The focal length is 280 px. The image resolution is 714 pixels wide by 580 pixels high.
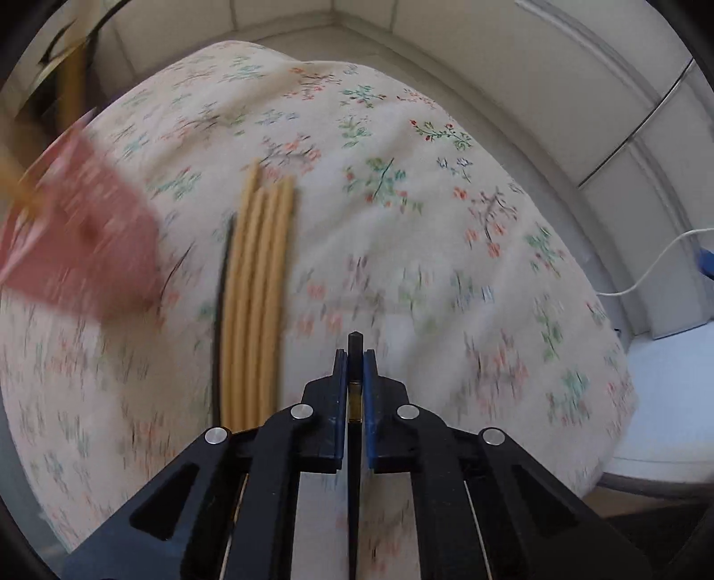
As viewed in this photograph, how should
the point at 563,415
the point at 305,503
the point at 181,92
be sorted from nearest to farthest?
the point at 305,503 < the point at 563,415 < the point at 181,92

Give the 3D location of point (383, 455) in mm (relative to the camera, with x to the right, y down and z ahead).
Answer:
(7, 44, 65)

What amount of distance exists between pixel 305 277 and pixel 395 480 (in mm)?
122

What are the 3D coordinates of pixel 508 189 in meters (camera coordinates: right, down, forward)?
(0.119, -0.080, 0.181)

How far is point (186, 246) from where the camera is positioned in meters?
0.149

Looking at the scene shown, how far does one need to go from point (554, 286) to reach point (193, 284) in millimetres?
239

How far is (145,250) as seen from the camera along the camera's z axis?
0.131 m

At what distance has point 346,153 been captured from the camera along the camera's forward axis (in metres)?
0.176

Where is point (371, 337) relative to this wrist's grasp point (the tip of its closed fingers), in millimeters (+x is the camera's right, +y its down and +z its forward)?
(8, -11, 12)

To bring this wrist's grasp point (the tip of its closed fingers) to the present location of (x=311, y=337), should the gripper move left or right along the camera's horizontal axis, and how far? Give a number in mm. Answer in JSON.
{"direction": "left", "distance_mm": 24}

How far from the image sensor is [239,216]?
0.497 ft

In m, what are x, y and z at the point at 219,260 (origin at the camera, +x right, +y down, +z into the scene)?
(-0.081, -0.019, 0.148)

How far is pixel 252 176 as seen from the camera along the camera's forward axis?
0.162 meters

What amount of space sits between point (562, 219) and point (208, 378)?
2.400 ft

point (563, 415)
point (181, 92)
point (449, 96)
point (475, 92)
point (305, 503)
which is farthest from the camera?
point (449, 96)

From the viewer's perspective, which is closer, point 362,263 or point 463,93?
point 362,263

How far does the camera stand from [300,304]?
14.4cm

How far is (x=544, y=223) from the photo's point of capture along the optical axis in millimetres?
176

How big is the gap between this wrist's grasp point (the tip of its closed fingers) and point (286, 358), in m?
0.037

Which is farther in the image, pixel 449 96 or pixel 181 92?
pixel 449 96

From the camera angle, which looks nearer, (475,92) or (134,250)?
(134,250)

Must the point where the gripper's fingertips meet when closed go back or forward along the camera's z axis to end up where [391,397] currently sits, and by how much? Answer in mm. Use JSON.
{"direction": "back", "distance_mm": 42}

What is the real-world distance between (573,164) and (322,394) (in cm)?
66.2

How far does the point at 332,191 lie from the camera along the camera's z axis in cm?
16.5

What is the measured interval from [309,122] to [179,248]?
0.447ft

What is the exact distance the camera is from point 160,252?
14.7 centimetres

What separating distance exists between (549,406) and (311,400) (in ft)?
0.510
